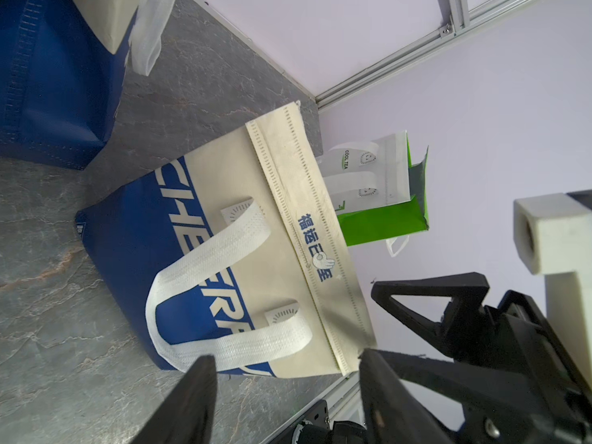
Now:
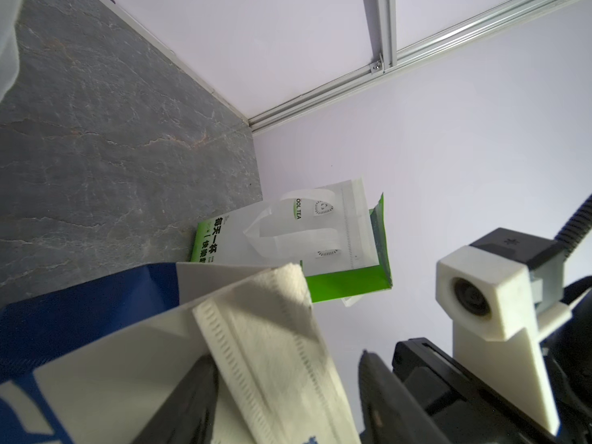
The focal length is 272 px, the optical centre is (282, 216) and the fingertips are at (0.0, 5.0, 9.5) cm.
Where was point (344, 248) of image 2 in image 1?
[381, 188]
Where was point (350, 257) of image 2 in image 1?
[385, 195]
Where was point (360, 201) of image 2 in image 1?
[401, 151]
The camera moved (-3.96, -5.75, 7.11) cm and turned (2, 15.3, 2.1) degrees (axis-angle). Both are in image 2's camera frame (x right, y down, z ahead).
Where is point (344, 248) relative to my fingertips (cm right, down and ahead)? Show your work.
Same point in image 1: (381, 188)
Lens distortion: small, but non-square pixels can throw off triangulation
Depth ~ 30.7 cm
Right of the camera ~ 7.0 cm
Down from the camera ~ 3.4 cm
Offset = (right, down, depth) - fingertips = (7.0, 3.4, 30.7) - (0.0, 5.0, 9.5) = (7.0, -1.6, 21.2) cm
Would closing now pinch that exact spot? no
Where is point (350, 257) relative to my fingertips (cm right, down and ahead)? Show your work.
Same point in image 1: (385, 195)
Lens distortion: small, but non-square pixels can throw off triangulation
Depth ~ 30.1 cm
Right of the camera ~ 7.5 cm
Down from the camera ~ 4.2 cm
Offset = (right, down, depth) - fingertips = (7.5, 4.2, 30.1) - (0.0, 5.0, 9.5) = (7.5, -0.8, 20.6) cm
Would closing now pinch that exact spot? no
